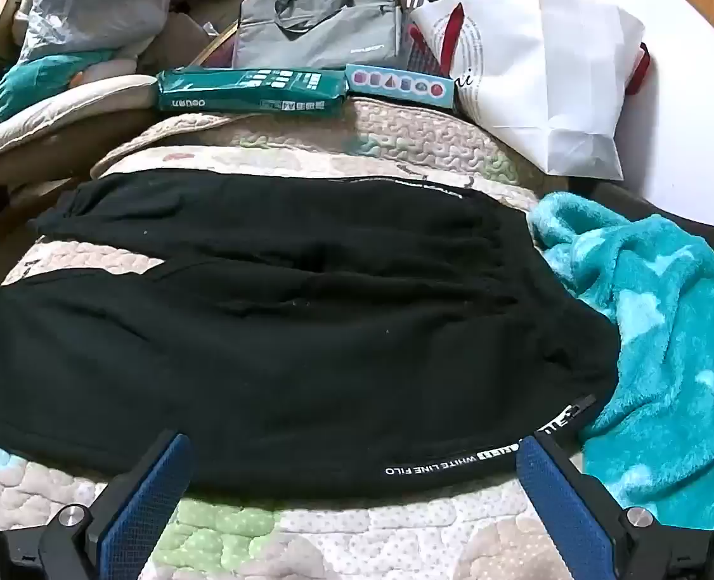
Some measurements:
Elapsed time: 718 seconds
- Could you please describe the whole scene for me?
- A garment lies across a pale quilted surface, with the two jaws of a gripper reaching in from the bottom corners. A fuzzy blanket sits to the right. Bags, packages and other household items are piled along the back.
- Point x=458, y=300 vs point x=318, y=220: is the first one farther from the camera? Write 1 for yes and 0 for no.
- 0
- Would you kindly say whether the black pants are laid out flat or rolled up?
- Laid out flat
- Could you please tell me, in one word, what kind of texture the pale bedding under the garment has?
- Quilted
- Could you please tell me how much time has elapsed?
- The elapsed time is 718 seconds.
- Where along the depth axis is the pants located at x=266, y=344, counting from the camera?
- Its depth is about 0.241 m.
